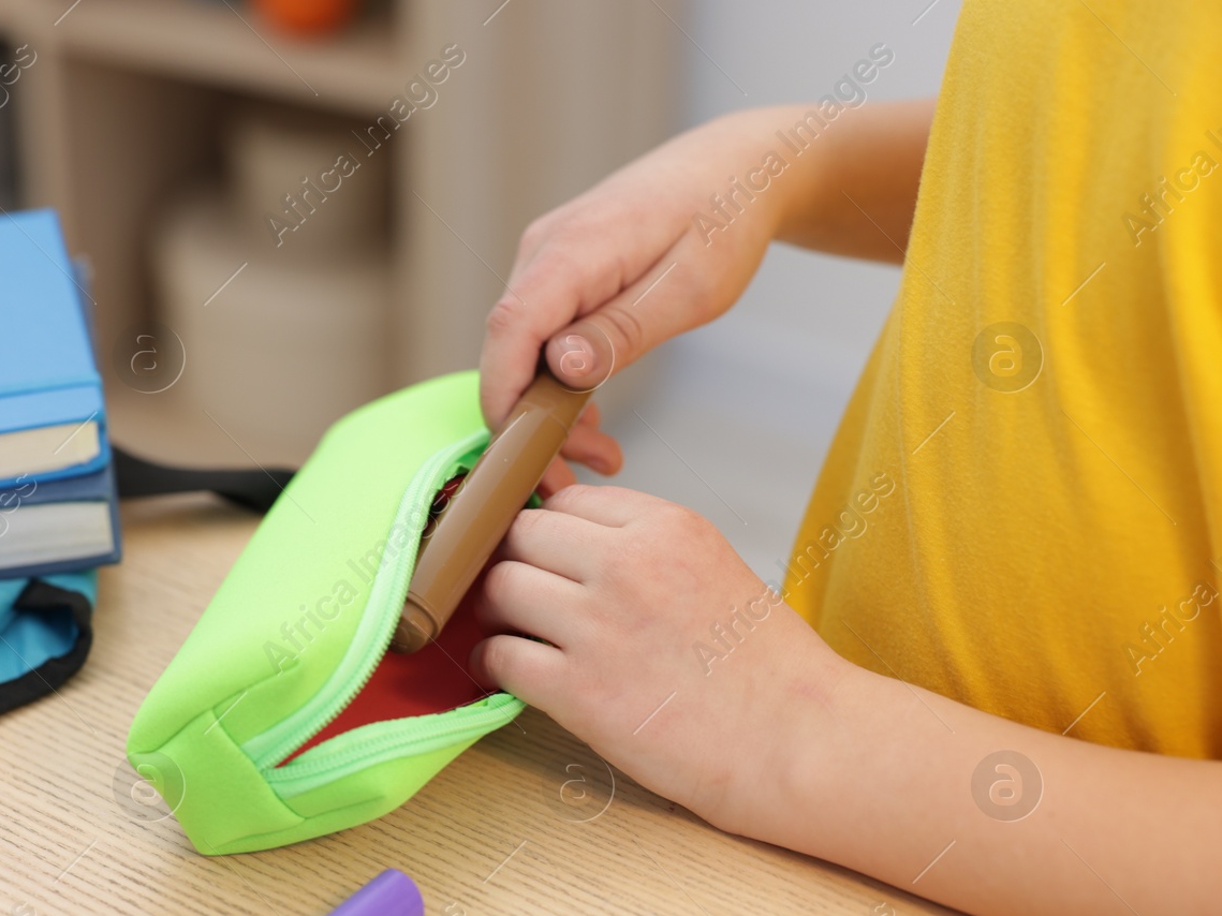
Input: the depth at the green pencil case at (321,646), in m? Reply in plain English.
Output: Looking through the camera, the green pencil case at (321,646) is about 0.555m away.
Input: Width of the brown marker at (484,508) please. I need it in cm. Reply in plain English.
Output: The true width of the brown marker at (484,508) is 1.9cm.
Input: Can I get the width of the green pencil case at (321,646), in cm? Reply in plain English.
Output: The width of the green pencil case at (321,646) is 9.1cm.
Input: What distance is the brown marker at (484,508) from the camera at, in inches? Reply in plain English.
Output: The brown marker at (484,508) has a depth from the camera of 23.5in.
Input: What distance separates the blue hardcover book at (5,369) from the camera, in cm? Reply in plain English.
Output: The blue hardcover book at (5,369) sits 68.3cm from the camera.
